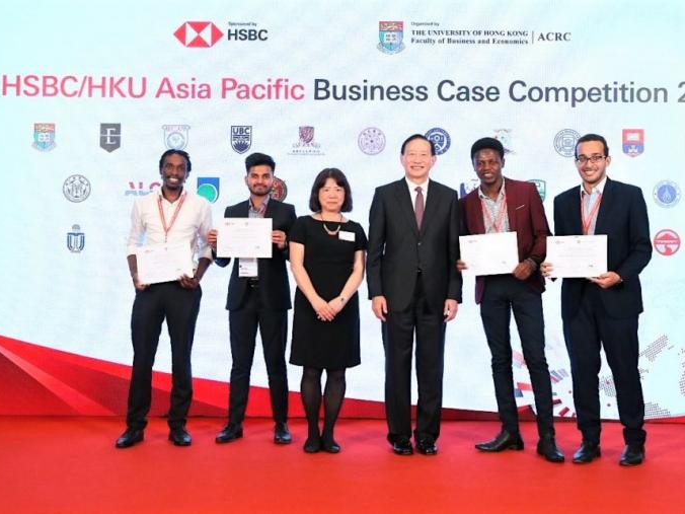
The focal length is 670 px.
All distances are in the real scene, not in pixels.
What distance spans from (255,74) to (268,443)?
2605 mm

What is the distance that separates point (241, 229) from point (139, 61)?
6.32 feet

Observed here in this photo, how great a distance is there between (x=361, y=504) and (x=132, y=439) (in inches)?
64.2

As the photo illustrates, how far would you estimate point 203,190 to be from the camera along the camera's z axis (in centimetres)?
484

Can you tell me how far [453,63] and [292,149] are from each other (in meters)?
1.32

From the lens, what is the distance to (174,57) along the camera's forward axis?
16.0 ft

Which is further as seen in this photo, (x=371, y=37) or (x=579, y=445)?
(x=371, y=37)

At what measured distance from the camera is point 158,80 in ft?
16.0

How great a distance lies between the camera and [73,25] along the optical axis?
491cm

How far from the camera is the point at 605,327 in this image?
343cm

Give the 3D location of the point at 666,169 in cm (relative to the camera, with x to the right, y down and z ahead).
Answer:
(229, -62, 474)

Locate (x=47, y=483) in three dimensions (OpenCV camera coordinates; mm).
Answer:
(-1355, 1037, 3082)

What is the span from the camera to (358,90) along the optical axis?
4859 mm

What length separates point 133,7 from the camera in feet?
16.1

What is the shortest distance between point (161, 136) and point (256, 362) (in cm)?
178

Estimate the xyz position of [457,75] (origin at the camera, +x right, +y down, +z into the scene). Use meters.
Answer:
(0.83, -1.31, 4.85)

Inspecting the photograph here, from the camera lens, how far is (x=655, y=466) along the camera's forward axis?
3410 millimetres

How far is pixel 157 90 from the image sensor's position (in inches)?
192

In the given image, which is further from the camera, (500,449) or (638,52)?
(638,52)

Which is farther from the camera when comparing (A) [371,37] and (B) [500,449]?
(A) [371,37]

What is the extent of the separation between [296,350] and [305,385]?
20 centimetres
